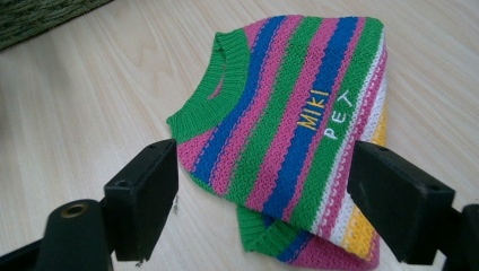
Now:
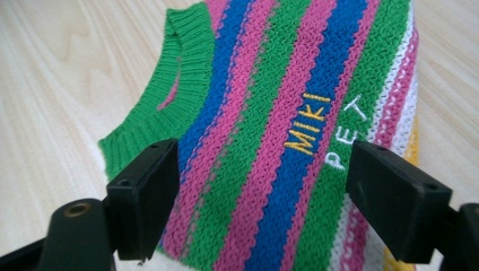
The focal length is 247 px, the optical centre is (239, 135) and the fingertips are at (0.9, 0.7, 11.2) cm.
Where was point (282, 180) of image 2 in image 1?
[295, 146]
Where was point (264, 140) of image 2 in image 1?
[283, 120]
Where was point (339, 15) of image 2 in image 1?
[335, 39]
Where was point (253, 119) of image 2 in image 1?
[275, 106]
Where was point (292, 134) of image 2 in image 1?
[302, 117]
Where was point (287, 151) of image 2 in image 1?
[298, 128]
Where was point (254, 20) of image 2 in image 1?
[278, 41]
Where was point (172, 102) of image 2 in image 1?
[218, 94]
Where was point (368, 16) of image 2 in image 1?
[354, 40]
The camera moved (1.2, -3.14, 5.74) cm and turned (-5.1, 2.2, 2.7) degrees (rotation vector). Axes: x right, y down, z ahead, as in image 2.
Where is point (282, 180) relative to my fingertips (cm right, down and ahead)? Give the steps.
Match in image 1: (295, 146)
Lens distortion: small
With the camera's turn undone = (295, 146) rotated by (5.1, -2.2, -2.7) degrees = (285, 122)
Disparity in y = 122 − 180 = -58 px
Pixels from centre = 122 − 135 = -13 px
Depth = (focal length × move down − pixels from centre × move ahead) / disparity = (247 × (-3.14) − (-13) × 5.74) / (-58) = (-775.58 − (-74.62)) / (-58) = -700.96 / (-58) = 12.1 cm
Right of the camera = (x − centre x) × depth / focal length = (282 − 239) × 12.1 / 247 = 2.1 cm
Down from the camera = (y − centre y) × depth / focal length = (180 − 135) × 12.1 / 247 = 2.2 cm
From the fingertips = (right, down, depth) − fingertips = (2.1, 2.2, 12.1) − (0.9, 0.7, 11.2) = (1.2, 1.5, 0.9) cm
If I closed now, would that point be between the fingertips? maybe
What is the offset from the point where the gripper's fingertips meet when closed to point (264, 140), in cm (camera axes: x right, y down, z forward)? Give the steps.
Match in image 1: (283, 120)
Lens distortion: small
With the camera's turn undone = (283, 120) rotated by (5.1, -2.2, -2.7) degrees = (272, 96)
Disparity in y = 96 − 140 = -44 px
Pixels from centre = 96 − 135 = -39 px
Depth = (focal length × move down − pixels from centre × move ahead) / disparity = (247 × (-3.14) − (-39) × 5.74) / (-44) = (-775.58 − (-223.86)) / (-44) = -551.72 / (-44) = 12.5 cm
Right of the camera = (x − centre x) × depth / focal length = (264 − 239) × 12.5 / 247 = 1.3 cm
Down from the camera = (y − centre y) × depth / focal length = (140 − 135) × 12.5 / 247 = 0.3 cm
From the fingertips = (right, down, depth) − fingertips = (1.3, 0.3, 12.5) − (0.9, 0.7, 11.2) = (0.4, -0.4, 1.3) cm
If I closed now, would that point be between the fingertips? maybe
